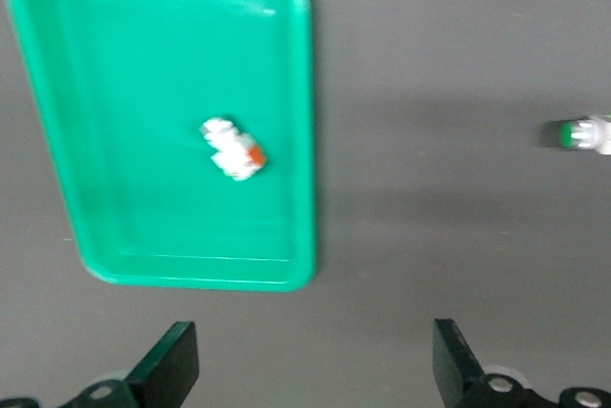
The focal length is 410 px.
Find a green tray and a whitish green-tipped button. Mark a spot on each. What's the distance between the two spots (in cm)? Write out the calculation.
Green tray: at (139, 91), depth ≈ 41.3 cm
Whitish green-tipped button: at (601, 134), depth ≈ 37.6 cm
Offset in the image plane ≈ 44.7 cm
Depth offset = 41.3 − 37.6 = 3.7 cm
Straight-line distance = √(offset in the image plane² + depth offset²) = √(44.7² + 3.7²) = 44.9 cm
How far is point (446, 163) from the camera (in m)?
0.428
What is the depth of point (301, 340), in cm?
53.4
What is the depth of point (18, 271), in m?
0.513
